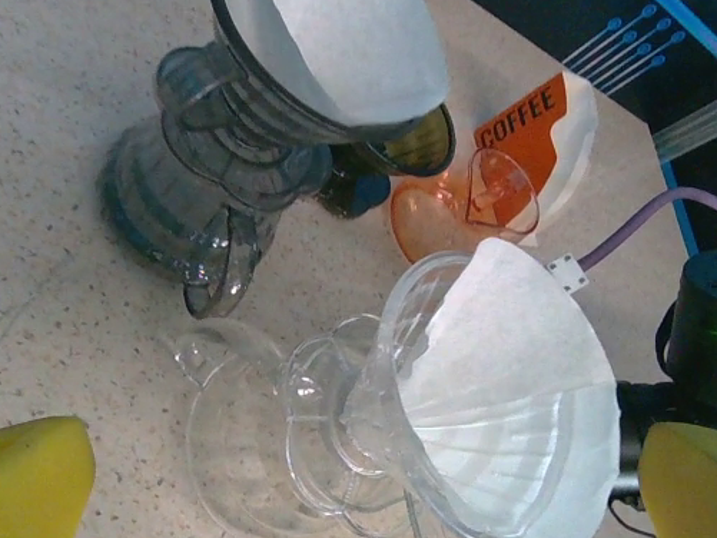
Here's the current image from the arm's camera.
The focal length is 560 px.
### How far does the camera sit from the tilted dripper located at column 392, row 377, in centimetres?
16.0 cm.

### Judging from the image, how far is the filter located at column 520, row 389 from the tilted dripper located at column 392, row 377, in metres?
0.095 m.

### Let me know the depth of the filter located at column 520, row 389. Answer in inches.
9.2 in.

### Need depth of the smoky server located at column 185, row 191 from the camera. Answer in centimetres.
27.4 cm.

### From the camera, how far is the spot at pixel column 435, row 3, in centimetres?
63.9 cm.

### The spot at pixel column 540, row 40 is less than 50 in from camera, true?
Yes.

